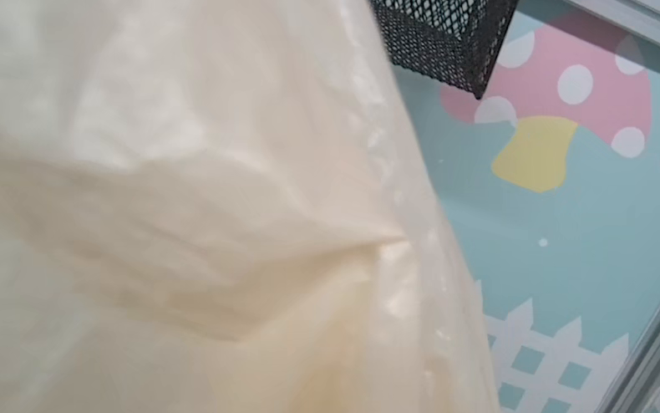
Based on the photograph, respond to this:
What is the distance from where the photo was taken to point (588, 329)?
561 mm

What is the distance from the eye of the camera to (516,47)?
1.597ft

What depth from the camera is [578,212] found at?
52.4 cm

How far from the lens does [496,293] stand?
56.3cm

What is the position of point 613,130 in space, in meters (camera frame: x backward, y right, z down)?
(-0.495, 0.264, -0.066)

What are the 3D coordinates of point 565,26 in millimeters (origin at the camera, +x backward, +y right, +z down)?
(-477, 204, -143)

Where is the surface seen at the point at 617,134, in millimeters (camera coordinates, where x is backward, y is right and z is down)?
(-496, 269, -63)

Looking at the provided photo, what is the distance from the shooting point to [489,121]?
0.510 meters

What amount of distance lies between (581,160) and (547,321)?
0.544 ft

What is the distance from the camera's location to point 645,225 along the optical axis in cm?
51.8

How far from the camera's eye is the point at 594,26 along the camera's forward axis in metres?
0.473

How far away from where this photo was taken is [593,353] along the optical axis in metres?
0.569

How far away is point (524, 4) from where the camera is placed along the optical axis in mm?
477

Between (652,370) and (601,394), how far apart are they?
68mm
